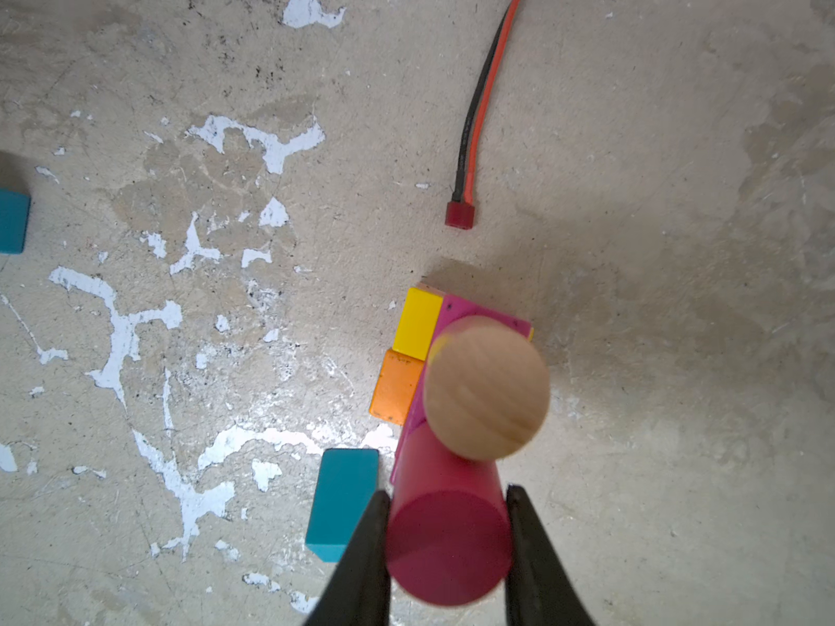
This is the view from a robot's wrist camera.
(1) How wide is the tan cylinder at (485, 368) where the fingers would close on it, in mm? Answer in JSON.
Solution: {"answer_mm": 29}
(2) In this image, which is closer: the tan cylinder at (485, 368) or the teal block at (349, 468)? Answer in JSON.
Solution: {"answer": "tan cylinder"}
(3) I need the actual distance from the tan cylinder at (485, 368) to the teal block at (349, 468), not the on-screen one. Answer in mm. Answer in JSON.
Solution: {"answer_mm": 133}
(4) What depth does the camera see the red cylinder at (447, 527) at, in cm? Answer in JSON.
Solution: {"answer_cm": 7.8}
